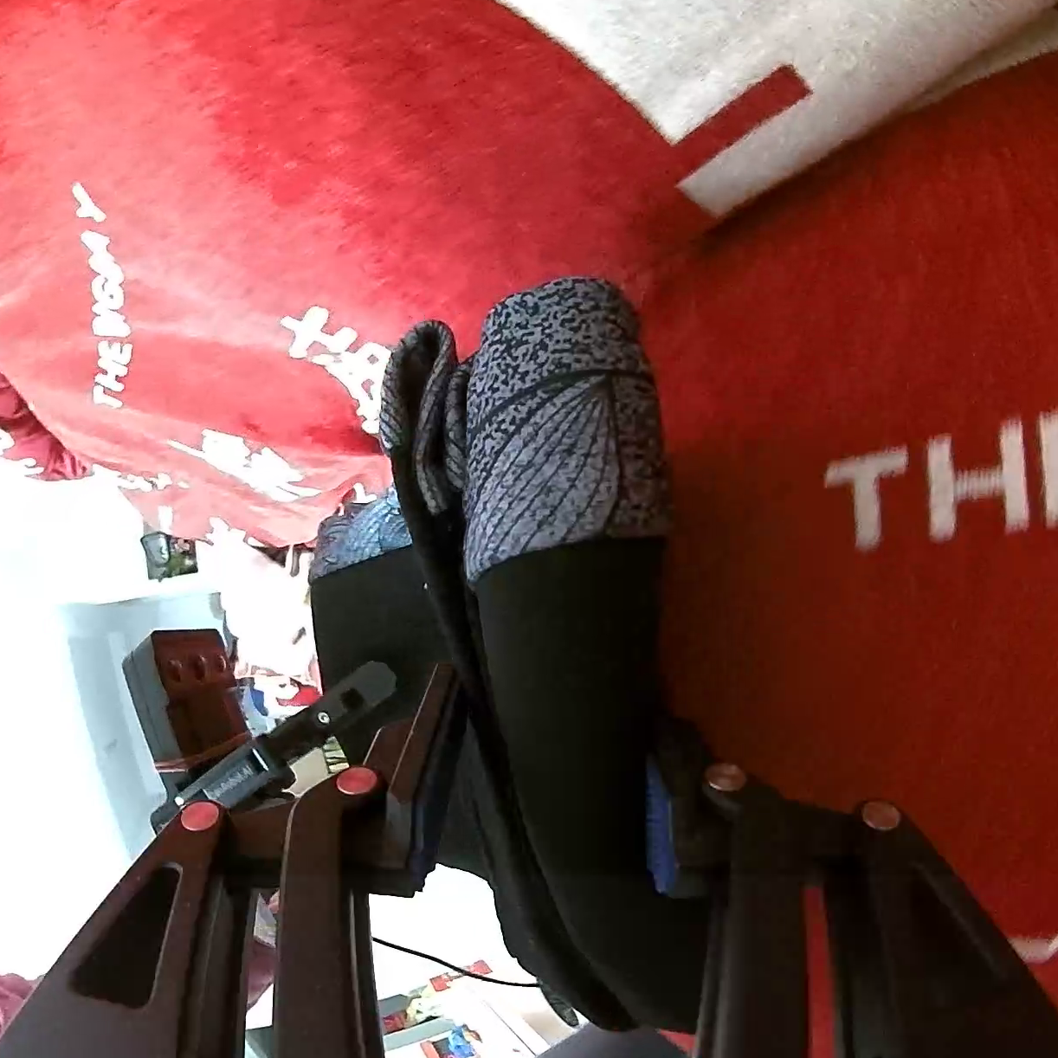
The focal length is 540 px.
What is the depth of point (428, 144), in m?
0.140
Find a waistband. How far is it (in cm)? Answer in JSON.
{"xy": [559, 440], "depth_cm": 8.5}
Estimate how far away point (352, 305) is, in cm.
25.0
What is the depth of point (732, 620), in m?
0.178
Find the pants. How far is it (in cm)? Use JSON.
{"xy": [577, 648], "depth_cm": 8.8}
